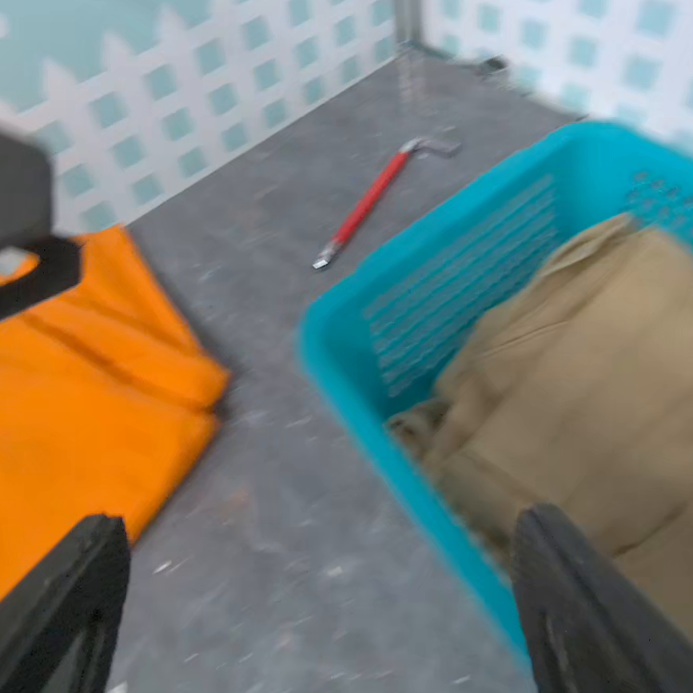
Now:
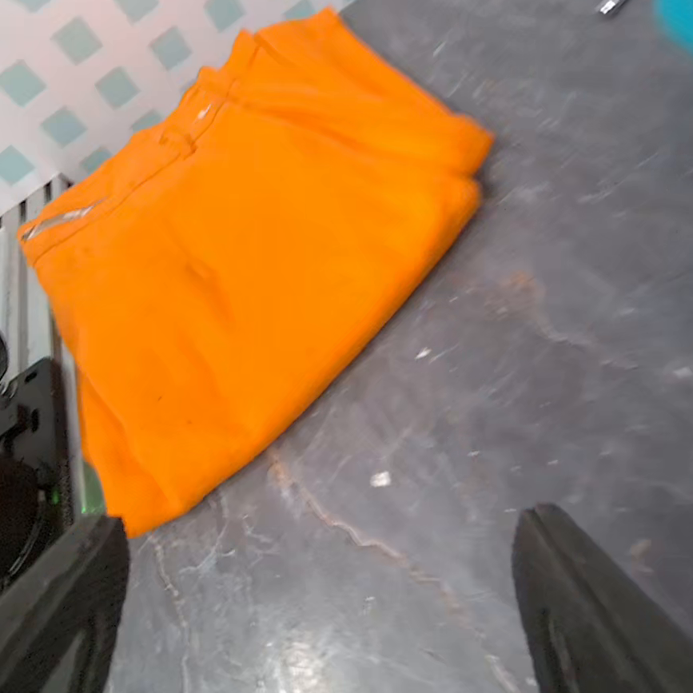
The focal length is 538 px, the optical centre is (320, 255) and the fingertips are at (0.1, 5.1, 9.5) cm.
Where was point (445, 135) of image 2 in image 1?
[191, 374]
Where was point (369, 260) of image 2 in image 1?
[120, 487]
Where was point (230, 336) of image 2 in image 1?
out of view
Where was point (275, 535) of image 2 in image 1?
out of view
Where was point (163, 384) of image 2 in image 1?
out of view
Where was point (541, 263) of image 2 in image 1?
[256, 480]
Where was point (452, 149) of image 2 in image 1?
[194, 386]
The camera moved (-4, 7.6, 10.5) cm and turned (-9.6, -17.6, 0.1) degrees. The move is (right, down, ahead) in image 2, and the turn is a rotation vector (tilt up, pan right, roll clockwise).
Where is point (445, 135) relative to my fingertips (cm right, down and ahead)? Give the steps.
In image 1: (191, 374)
Lens distortion: small, but non-square pixels can throw off triangulation
Depth ≈ 30.7 cm
Right of the camera ≈ 7.1 cm
Down from the camera ≈ -6.4 cm
Offset = (right, down, depth) - fingertips = (7.1, -6.4, 30.7) - (0.1, 5.1, 9.5) = (7.0, -11.5, 21.2) cm
Would closing now pinch that exact spot? no
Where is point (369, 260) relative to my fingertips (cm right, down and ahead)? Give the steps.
In image 1: (120, 487)
Lens distortion: small, but non-square pixels can throw off triangulation
Depth ≈ 29.4 cm
Right of the camera = (x - centre x) · depth / focal length = (369 - 320) · 29.4 / 538 = 2.7 cm
Down from the camera = (y - centre y) · depth / focal length = (260 - 255) · 29.4 / 538 = 0.3 cm
Offset = (right, down, depth) - fingertips = (2.7, 0.3, 29.4) - (0.1, 5.1, 9.5) = (2.6, -4.8, 19.9) cm
Would closing now pinch that exact spot? no
